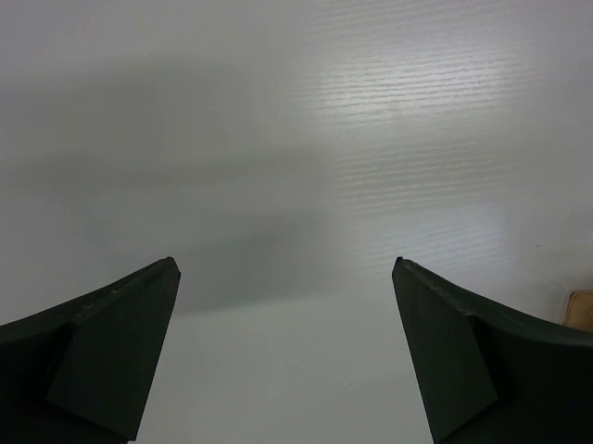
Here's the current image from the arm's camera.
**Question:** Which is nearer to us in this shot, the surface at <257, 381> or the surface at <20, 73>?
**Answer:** The surface at <20, 73>.

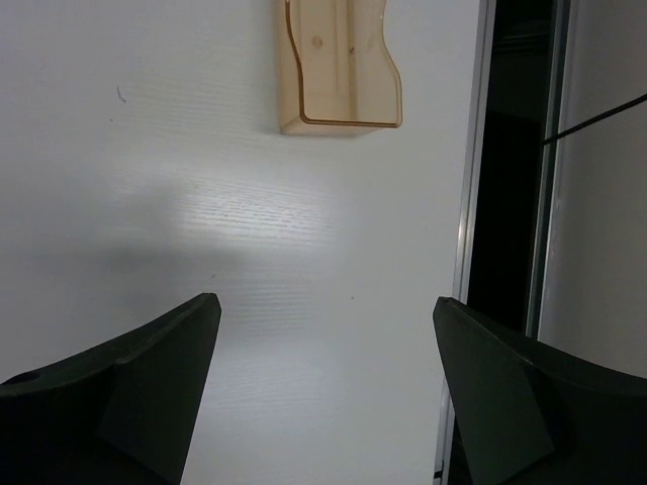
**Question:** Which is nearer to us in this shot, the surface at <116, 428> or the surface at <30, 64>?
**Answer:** The surface at <116, 428>.

